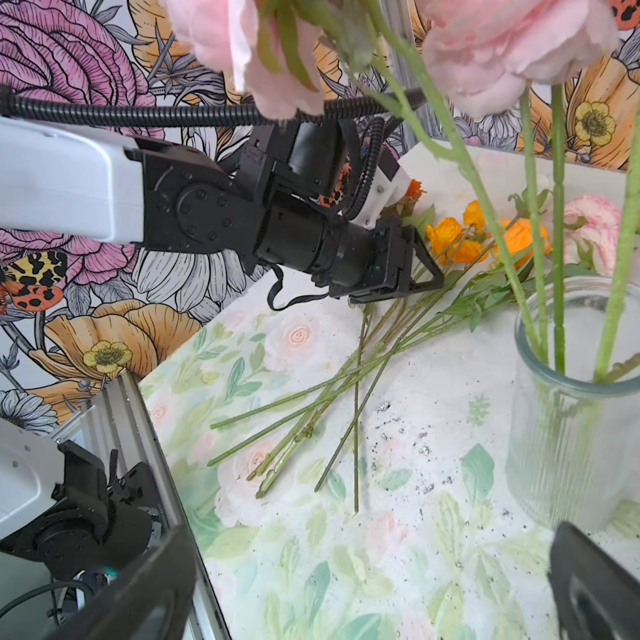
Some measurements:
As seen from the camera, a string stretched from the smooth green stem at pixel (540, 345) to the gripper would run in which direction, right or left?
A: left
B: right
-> A
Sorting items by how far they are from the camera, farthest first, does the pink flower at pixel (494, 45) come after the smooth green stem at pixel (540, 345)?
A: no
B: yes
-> B
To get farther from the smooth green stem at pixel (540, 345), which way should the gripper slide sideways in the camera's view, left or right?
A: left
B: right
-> A
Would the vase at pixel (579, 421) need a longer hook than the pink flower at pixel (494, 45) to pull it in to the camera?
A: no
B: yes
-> B
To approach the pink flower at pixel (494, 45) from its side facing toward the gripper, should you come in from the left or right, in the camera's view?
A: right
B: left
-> B
